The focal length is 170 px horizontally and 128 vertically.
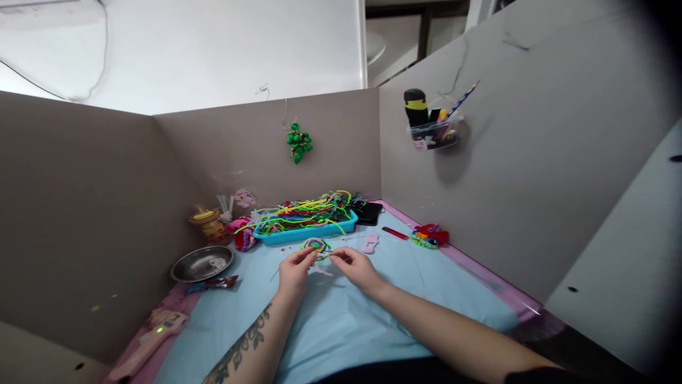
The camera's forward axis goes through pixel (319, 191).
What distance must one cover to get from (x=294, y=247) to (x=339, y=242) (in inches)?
6.00

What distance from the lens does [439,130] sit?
0.339 meters

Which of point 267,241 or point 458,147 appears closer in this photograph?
point 458,147

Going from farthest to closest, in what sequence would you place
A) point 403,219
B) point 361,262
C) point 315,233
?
point 403,219 → point 315,233 → point 361,262

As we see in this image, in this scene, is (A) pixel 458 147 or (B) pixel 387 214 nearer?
(A) pixel 458 147

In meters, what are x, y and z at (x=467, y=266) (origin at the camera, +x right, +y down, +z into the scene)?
(0.358, 0.239, 0.404)

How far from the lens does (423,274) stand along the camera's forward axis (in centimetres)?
40.1

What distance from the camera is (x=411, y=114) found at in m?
0.335

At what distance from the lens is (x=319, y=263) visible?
0.485 metres

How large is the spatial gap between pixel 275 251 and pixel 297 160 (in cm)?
42.7

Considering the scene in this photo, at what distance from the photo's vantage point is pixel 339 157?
808 millimetres

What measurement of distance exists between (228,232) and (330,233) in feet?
1.245

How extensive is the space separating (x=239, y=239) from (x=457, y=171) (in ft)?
2.331

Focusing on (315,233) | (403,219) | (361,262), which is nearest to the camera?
(361,262)

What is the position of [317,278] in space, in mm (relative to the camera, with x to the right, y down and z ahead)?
(-5, 297, 432)

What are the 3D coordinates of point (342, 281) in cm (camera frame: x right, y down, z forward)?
(5.7, 28.7, 40.6)

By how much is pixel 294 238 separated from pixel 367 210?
35.3 cm

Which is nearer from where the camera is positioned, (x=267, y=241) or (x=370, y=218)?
(x=267, y=241)

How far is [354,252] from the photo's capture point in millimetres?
365

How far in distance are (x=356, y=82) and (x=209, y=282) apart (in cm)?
241.9

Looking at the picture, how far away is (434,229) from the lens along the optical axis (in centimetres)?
49.6

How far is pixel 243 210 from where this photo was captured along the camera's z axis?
0.734 meters

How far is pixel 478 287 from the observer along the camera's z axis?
35.6 cm
